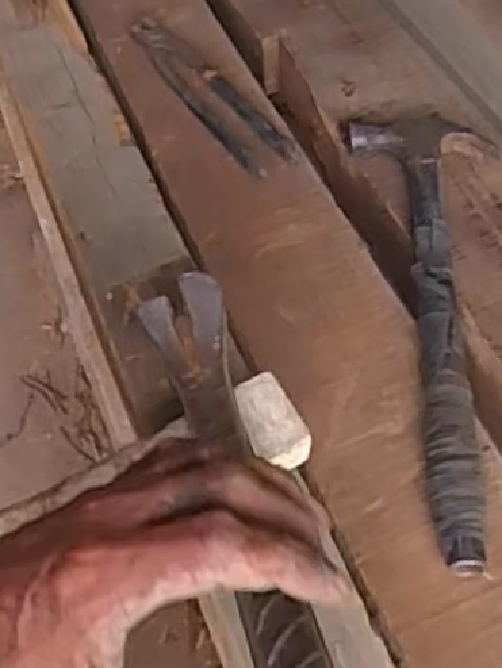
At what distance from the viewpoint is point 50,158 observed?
2.037 ft

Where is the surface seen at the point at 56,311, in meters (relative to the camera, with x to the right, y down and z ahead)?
(-0.345, -0.041, 1.494)

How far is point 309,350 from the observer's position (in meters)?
0.563

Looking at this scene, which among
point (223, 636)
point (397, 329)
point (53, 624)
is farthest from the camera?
point (397, 329)

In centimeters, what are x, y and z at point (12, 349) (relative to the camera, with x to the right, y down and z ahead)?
(-41.1, 2.4, 146.2)

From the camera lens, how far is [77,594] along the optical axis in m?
0.290

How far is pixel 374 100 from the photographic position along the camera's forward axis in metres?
0.681

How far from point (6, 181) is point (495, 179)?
3.937ft

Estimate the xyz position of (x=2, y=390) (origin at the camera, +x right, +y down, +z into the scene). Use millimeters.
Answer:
(-417, 91, 1431)

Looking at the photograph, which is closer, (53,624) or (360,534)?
(53,624)

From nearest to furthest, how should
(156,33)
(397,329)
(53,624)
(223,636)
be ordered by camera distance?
(53,624) < (223,636) < (397,329) < (156,33)

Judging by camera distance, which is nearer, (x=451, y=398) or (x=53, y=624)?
(x=53, y=624)

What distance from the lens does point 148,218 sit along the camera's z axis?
1.907 ft

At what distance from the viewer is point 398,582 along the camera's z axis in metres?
0.491

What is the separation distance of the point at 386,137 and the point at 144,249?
210 millimetres

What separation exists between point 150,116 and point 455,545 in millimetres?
411

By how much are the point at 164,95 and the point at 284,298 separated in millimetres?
221

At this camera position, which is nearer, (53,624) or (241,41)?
(53,624)

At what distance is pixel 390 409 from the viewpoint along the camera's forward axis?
541 millimetres

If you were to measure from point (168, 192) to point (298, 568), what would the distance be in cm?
41.7

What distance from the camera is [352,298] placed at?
1.908 ft

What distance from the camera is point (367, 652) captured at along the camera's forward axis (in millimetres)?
443

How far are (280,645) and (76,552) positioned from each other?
0.304 ft
